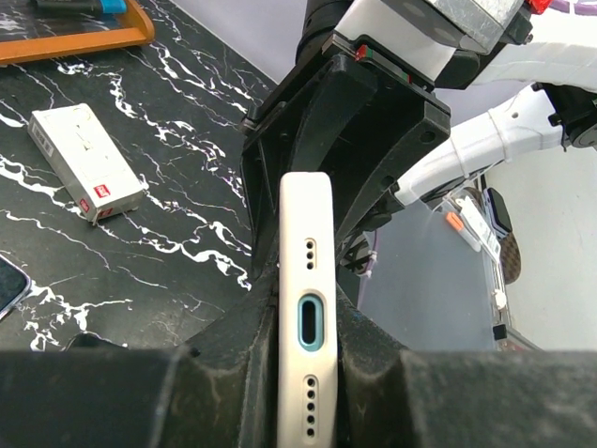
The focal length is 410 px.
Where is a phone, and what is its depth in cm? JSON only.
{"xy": [306, 339], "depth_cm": 8.2}
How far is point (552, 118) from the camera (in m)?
0.43
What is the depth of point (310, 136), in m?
0.20
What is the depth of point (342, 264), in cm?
61.7
